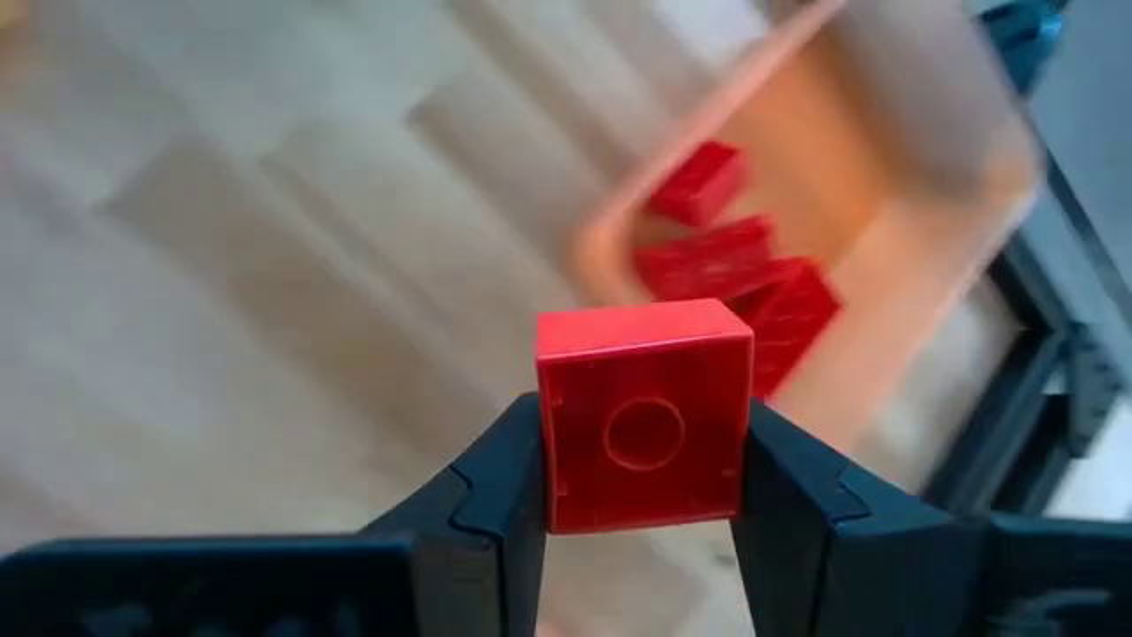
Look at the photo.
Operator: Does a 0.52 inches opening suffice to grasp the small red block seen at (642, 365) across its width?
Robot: No.
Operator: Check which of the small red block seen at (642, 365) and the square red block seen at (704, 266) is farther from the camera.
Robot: The square red block.
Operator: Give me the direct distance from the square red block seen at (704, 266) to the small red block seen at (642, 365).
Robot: Roughly 6.4 inches.
